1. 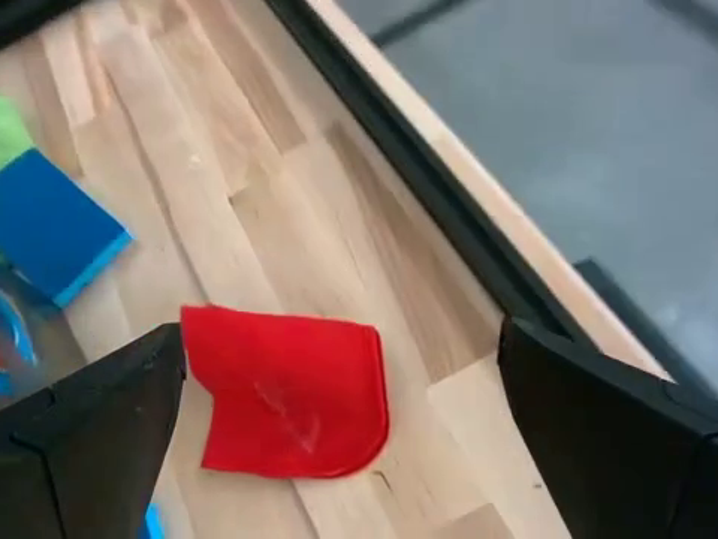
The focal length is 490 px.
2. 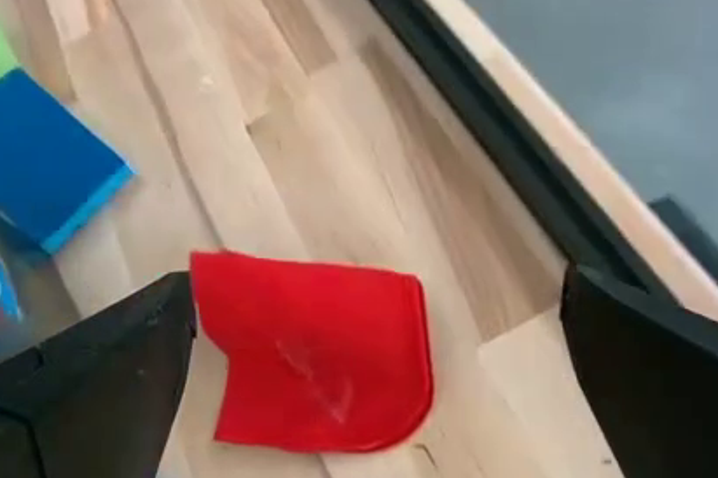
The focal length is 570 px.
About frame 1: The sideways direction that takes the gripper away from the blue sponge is right.
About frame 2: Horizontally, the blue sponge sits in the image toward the left.
